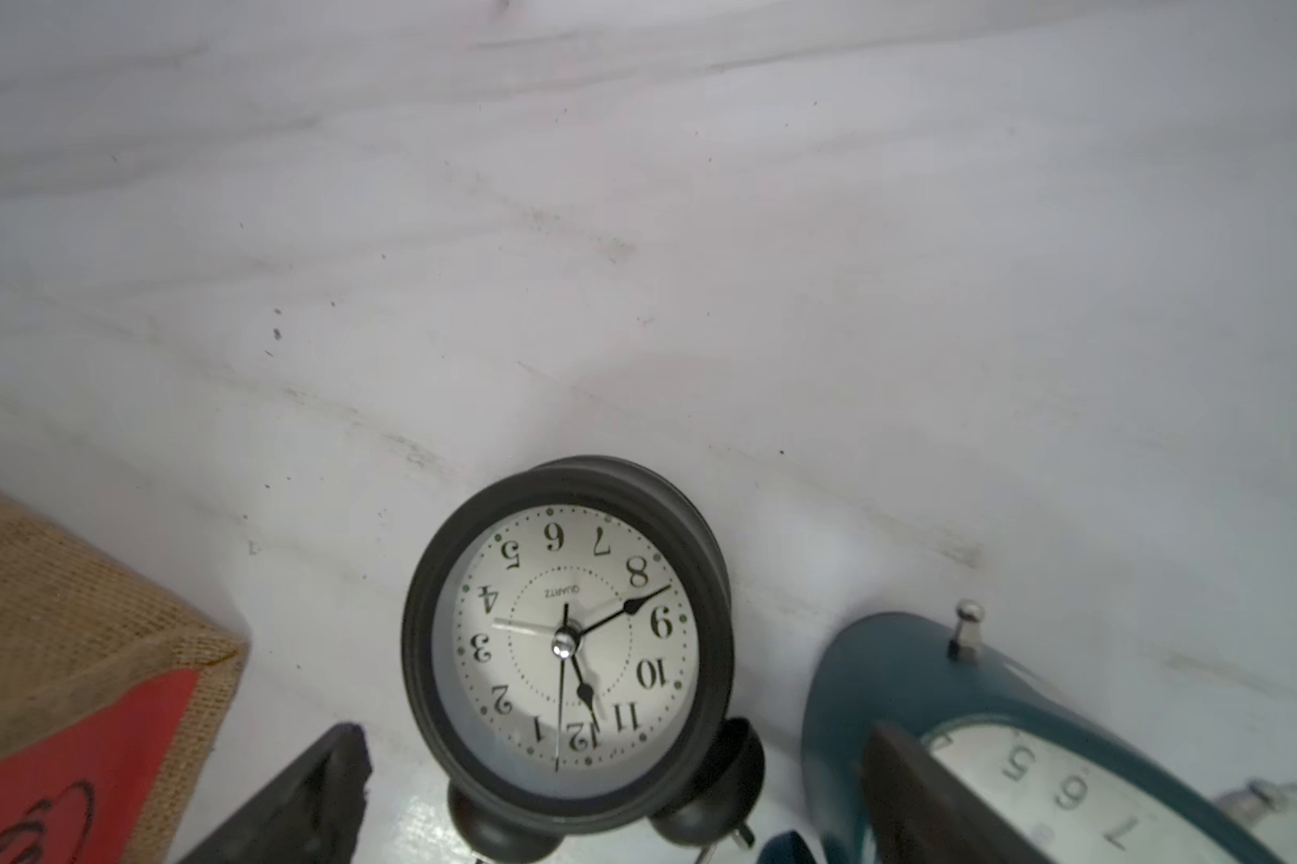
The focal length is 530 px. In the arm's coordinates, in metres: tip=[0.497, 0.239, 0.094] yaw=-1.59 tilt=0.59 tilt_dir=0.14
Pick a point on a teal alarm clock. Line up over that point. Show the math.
Teal alarm clock: pixel (1088, 792)
Going straight down, the gripper lands at: (628, 703)
Gap right in the picture ≈ 0.094 m
Gap up in the picture ≈ -0.010 m
Picture right, in the arm's axes = (cos(yaw), sin(yaw)) = (cos(-1.59), sin(-1.59)) = (-0.019, -1.000)
Picture up, in the arm's axes = (-sin(yaw), cos(yaw)) = (1.000, -0.019)
Move = gap right × picture right + gap up × picture up = 0.094 × (-0.019, -1.000) + (-0.010) × (1.000, -0.019) = (-0.012, -0.094) m
Target = tip + move = (0.497, 0.239) + (-0.012, -0.094) = (0.485, 0.145) m
Distance to move = √((-0.012)² + (-0.094)²) = 0.095 m
Lined up to begin with (within 0.02 m)? 0.095 ≥ 0.02, so no
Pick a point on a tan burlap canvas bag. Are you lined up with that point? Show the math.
Tan burlap canvas bag: pixel (29, 733)
Going straight down, the gripper lands at: (628, 703)
Gap right in the picture ≈ -0.150 m
Gap up in the picture ≈ -0.011 m
Picture right, in the arm's axes = (cos(yaw), sin(yaw)) = (cos(-1.59), sin(-1.59)) = (-0.019, -1.000)
Picture up, in the arm's axes = (-sin(yaw), cos(yaw)) = (1.000, -0.019)
Move = gap right × picture right + gap up × picture up = -0.150 × (-0.019, -1.000) + (-0.011) × (1.000, -0.019) = (-0.008, 0.150) m
Target = tip + move = (0.497, 0.239) + (-0.008, 0.150) = (0.489, 0.389) m
Distance to move = √((-0.008)² + 0.150²) = 0.150 m
Lined up (within 0.02 m)? 0.150 ≥ 0.02, so no
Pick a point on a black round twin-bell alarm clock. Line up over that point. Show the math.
Black round twin-bell alarm clock: pixel (568, 653)
Going straight down, the gripper lands at: (628, 703)
Gap right in the picture ≈ -0.015 m
Gap up in the picture ≈ 0.011 m
Picture right, in the arm's axes = (cos(yaw), sin(yaw)) = (cos(-1.59), sin(-1.59)) = (-0.019, -1.000)
Picture up, in the arm's axes = (-sin(yaw), cos(yaw)) = (1.000, -0.019)
Move = gap right × picture right + gap up × picture up = -0.015 × (-0.019, -1.000) + 0.011 × (1.000, -0.019) = (0.011, 0.015) m
Target = tip + move = (0.497, 0.239) + (0.011, 0.015) = (0.508, 0.254) m
Distance to move = √(0.011² + 0.015²) = 0.019 m
Lined up to begin with (within 0.02 m)? 0.019 < 0.02, so yes
